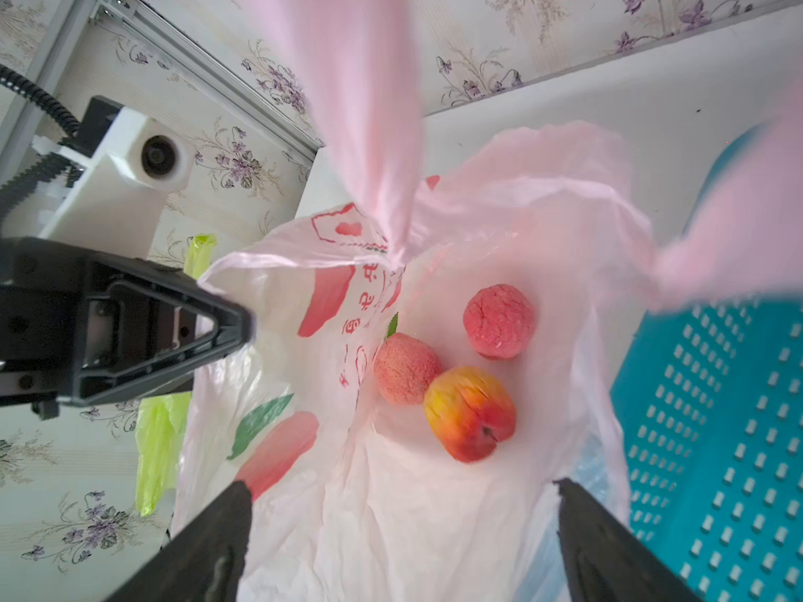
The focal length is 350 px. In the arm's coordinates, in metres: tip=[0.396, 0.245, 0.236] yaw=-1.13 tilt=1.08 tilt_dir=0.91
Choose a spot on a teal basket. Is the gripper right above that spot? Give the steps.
Teal basket: at (758, 392)
Going straight down, the gripper lands at: (607, 492)
Gap right in the image ≈ 0.096 m
Gap up in the image ≈ 0.053 m
Image right, in the arm's axes = (cos(yaw), sin(yaw)) = (cos(-1.13), sin(-1.13)) = (0.427, -0.904)
Image up, in the arm's axes = (-sin(yaw), cos(yaw)) = (0.904, 0.427)
Move = gap right × image right + gap up × image up = 0.096 × (0.427, -0.904) + 0.053 × (0.904, 0.427) = (0.089, -0.064) m
Target = tip + move = (0.396, 0.245) + (0.089, -0.064) = (0.485, 0.181) m
Length of the move = √(0.089² + (-0.064)²) = 0.110 m
Lined up (within 0.02 m)? 0.110 ≥ 0.02, so no
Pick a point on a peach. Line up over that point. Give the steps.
Peach: at (470, 410)
Going straight down, the gripper lands at: (607, 492)
Gap right in the image ≈ -0.068 m
Gap up in the image ≈ 0.051 m
Image right, in the arm's axes = (cos(yaw), sin(yaw)) = (cos(-1.13), sin(-1.13)) = (0.427, -0.904)
Image up, in the arm's axes = (-sin(yaw), cos(yaw)) = (0.904, 0.427)
Move = gap right × image right + gap up × image up = -0.068 × (0.427, -0.904) + 0.051 × (0.904, 0.427) = (0.017, 0.083) m
Target = tip + move = (0.396, 0.245) + (0.017, 0.083) = (0.413, 0.328) m
Length of the move = √(0.017² + 0.083²) = 0.085 m
Already lined up (within 0.02 m)? 0.085 ≥ 0.02, so no
